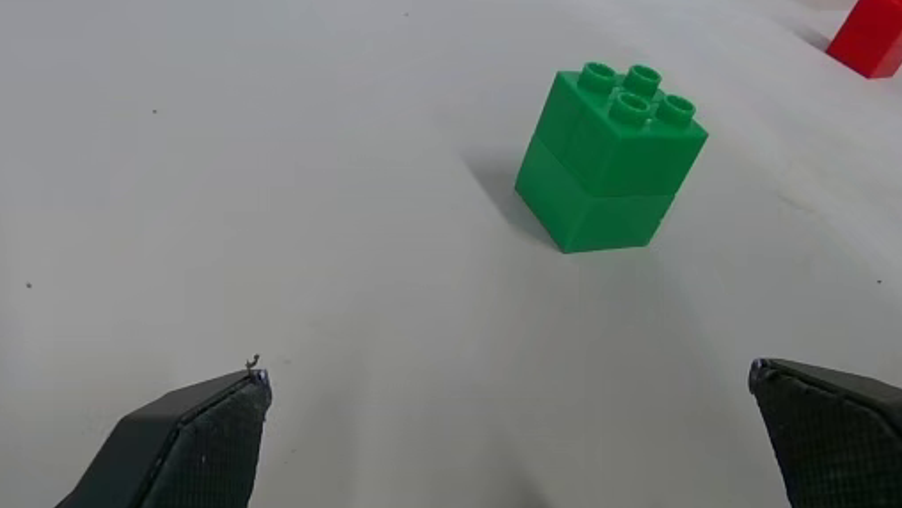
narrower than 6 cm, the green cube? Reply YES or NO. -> YES
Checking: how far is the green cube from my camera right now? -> about 17.3 cm
